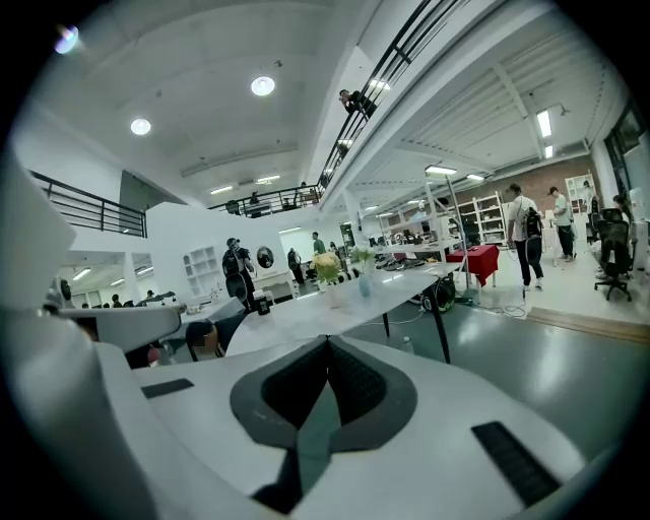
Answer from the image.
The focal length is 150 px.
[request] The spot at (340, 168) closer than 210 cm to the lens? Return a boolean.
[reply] false
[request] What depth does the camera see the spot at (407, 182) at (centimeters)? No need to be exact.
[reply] 438
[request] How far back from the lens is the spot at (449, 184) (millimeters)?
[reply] 1749
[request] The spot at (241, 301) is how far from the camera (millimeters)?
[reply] 2011
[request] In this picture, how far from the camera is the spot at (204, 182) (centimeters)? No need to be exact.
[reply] 512
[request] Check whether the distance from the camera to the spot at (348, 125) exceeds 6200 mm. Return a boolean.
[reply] false
